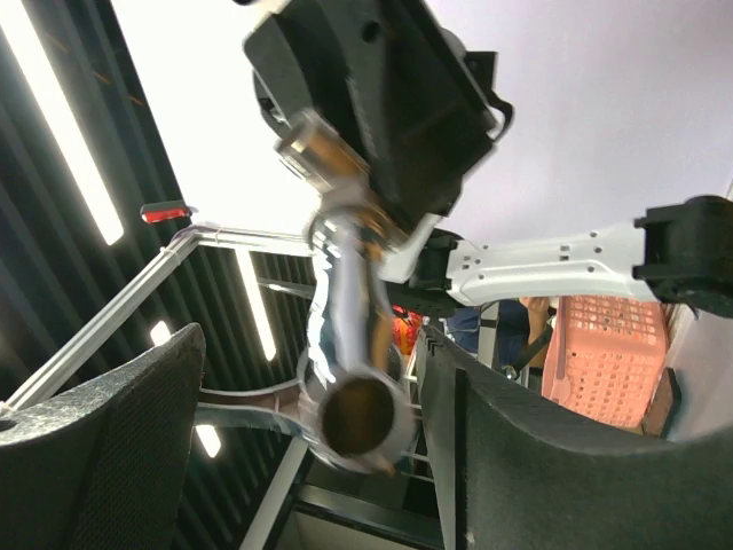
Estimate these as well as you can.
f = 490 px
What distance lies between the tap @ [346, 309] and the tips of the gripper? In metres, please. Just the number.
0.042
